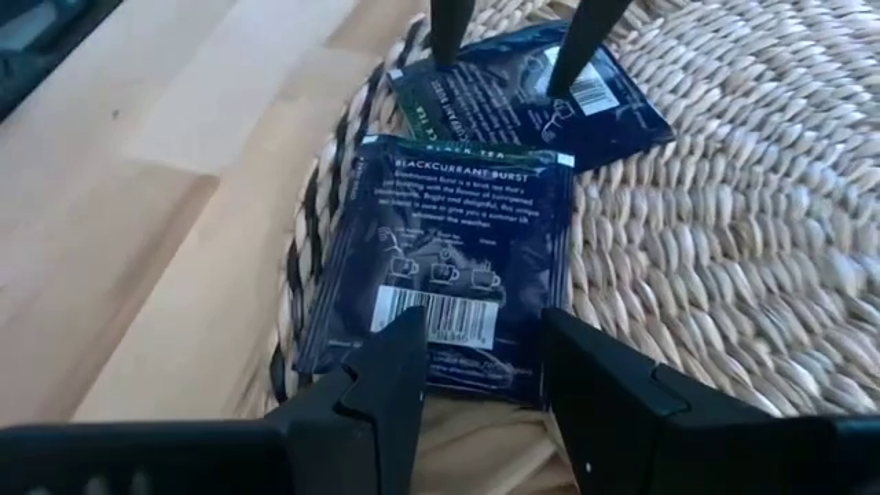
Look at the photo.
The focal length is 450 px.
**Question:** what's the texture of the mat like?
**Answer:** chunky, braided straw-like weave

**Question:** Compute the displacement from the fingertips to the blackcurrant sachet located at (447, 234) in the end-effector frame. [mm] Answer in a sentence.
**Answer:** Move 11 millimetres to the left, 18 millimetres up and 17 millimetres forward.

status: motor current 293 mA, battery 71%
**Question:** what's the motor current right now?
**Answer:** the motor current is 293 mA.

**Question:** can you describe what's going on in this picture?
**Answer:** two dark blue tea packets are lying on a round woven mat, which sits on a pale wooden surface. black gripper fingers reach in from the top and bottom edges of the view.

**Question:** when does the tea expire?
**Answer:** i can't tell the expiry date from this photo.

